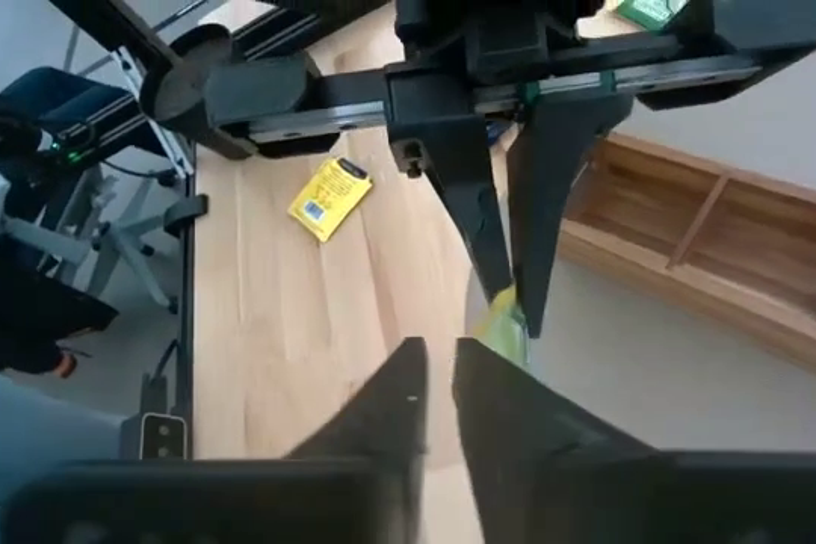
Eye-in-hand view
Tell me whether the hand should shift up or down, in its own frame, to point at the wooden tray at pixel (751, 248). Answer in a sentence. Shift down.
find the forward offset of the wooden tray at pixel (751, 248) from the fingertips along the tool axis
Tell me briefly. Something like 19.0 centimeters.
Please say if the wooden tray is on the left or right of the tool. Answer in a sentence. The answer is right.
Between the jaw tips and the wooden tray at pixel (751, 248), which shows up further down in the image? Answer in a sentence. The jaw tips are further down in the image.
